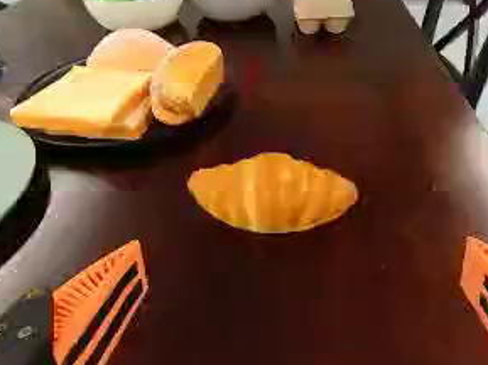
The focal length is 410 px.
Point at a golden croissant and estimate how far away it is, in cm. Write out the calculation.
Position in the image: (271, 191)
Edge pixels: (191, 192), (357, 192)
Span in pixels = 357 − 191 = 166 px
Actual span ≈ 13.9 cm
Depth = focal length × actual span / span in pixels = 410 × 13.9 / 166 = 34.3 cm
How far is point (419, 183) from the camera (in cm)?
37.8
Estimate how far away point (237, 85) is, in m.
0.54
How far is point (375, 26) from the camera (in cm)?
69.2
